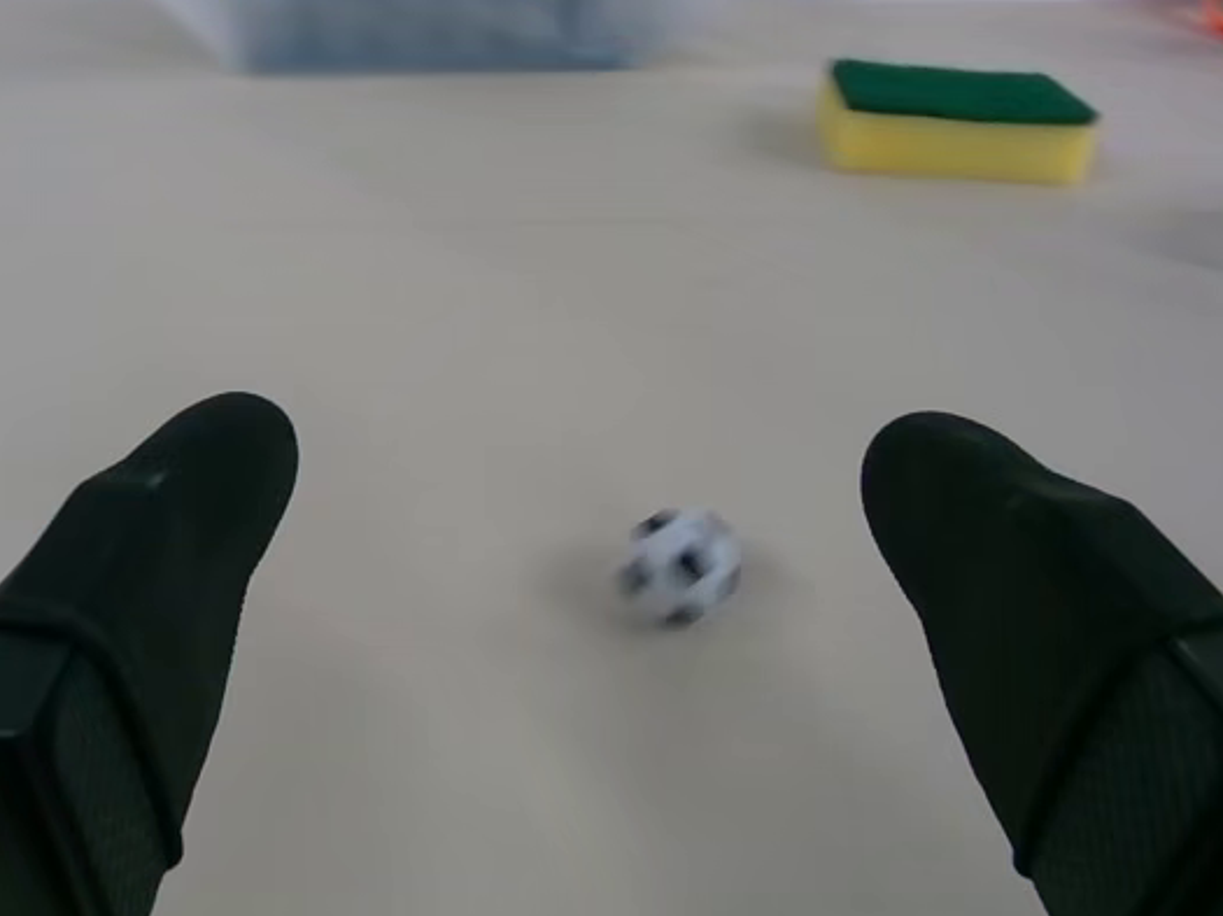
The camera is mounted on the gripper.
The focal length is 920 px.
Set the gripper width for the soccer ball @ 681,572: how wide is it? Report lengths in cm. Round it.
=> 2 centimeters.
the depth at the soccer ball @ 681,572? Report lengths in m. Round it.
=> 0.17 meters.
